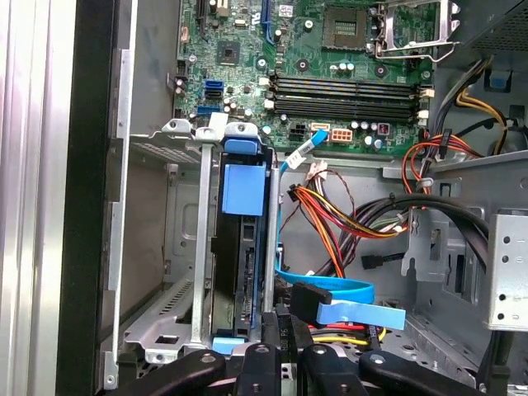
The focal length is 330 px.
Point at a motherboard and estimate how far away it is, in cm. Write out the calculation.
Pixel: (290, 66)
Edge pixels: (176, 70), (431, 80)
Span in pixels = sqrt((431 - 176)**2 + (80 - 70)**2) = 255 px
True span ~ 24.6 cm
Depth = focal length * true span / span in pixels = 330 * 24.6 / 255 = 31.8 cm
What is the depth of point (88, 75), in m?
0.156
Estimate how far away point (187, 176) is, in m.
0.330
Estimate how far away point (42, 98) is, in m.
0.157
